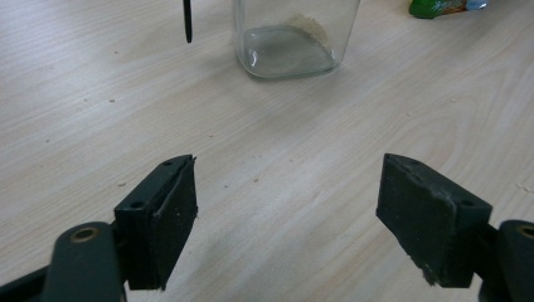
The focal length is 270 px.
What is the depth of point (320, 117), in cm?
17.0
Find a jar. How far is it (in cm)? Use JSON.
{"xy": [291, 33], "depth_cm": 22.3}
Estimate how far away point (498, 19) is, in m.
0.248
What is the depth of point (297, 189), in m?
0.140
